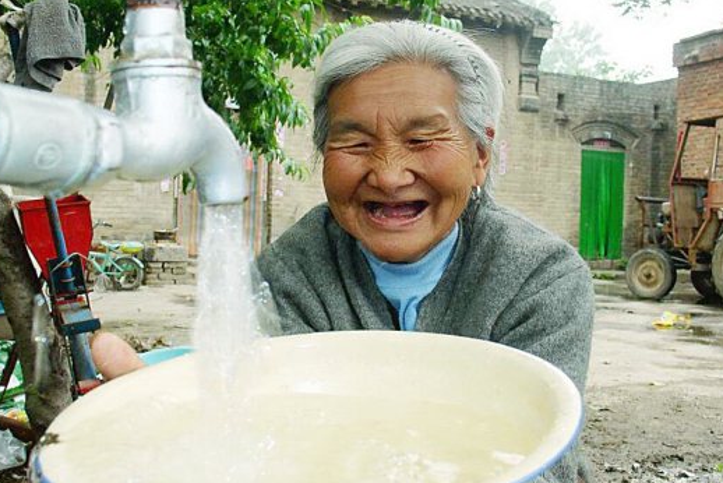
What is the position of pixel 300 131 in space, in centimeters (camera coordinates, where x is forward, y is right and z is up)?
(1159, -91, 164)

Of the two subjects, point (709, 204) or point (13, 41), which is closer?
point (13, 41)

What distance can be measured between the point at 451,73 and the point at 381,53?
0.15 meters

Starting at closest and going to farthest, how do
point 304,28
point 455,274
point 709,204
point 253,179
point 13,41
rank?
1. point 455,274
2. point 13,41
3. point 304,28
4. point 709,204
5. point 253,179

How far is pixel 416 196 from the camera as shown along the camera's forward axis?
155cm

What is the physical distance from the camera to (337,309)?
5.49ft

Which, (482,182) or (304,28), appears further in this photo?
(304,28)

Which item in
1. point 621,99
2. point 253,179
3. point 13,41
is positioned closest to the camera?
point 13,41

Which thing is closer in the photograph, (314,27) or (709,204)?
(709,204)

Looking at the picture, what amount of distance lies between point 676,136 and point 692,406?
37.2 ft

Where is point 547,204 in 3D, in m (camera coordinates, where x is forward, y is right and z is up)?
(14.13, 3.38, 0.67)

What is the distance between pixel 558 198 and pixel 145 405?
13.8 m

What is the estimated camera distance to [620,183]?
14825mm

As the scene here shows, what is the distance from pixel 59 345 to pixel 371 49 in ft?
5.96

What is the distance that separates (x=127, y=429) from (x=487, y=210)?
3.23 ft

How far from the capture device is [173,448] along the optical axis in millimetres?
944

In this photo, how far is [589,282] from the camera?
1552 millimetres

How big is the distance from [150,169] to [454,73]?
3.18ft

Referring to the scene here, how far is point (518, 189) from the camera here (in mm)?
13781

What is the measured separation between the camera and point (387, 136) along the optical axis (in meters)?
1.53

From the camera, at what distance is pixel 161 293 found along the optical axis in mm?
9119

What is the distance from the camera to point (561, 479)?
50.4 inches

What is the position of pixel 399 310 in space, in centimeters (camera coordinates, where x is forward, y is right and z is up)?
(169, 8, -15)
